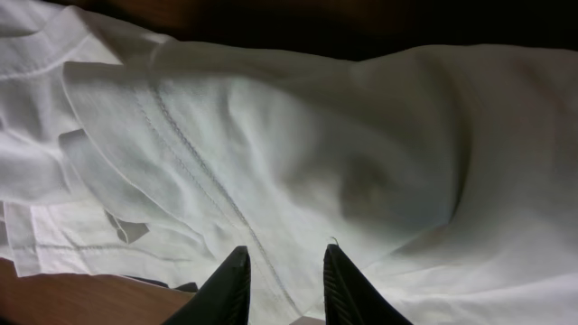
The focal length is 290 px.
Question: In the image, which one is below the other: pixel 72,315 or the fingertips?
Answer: pixel 72,315

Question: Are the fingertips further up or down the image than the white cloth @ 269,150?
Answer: down

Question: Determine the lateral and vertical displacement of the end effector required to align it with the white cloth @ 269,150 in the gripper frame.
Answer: 0.7 centimetres to the left, 2.4 centimetres up

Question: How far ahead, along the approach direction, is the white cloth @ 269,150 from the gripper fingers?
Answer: 4.2 centimetres

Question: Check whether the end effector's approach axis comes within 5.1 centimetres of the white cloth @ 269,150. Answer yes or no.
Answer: yes

